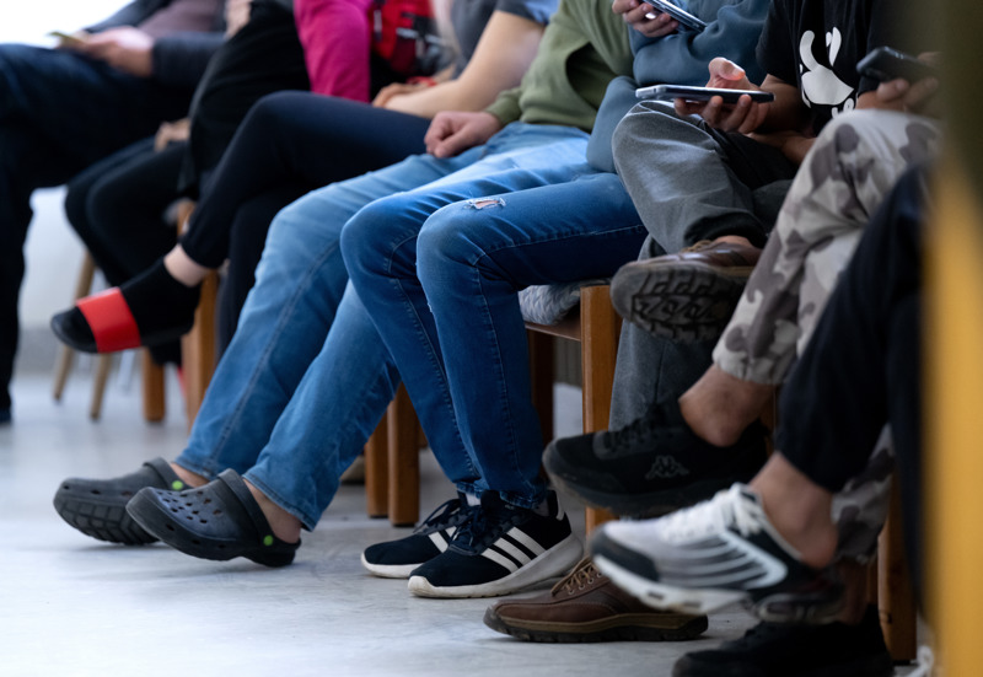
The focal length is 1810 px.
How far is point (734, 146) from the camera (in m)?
2.279
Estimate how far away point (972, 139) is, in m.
1.568
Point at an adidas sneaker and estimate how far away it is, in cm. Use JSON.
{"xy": [500, 552], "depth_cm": 247.8}
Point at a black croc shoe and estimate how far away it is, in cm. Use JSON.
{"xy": [213, 522], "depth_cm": 254.6}
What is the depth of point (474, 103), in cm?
303.9
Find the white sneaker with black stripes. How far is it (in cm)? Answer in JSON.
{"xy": [715, 562], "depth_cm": 176.6}
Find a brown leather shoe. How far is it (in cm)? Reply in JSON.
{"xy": [587, 614], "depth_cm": 220.2}
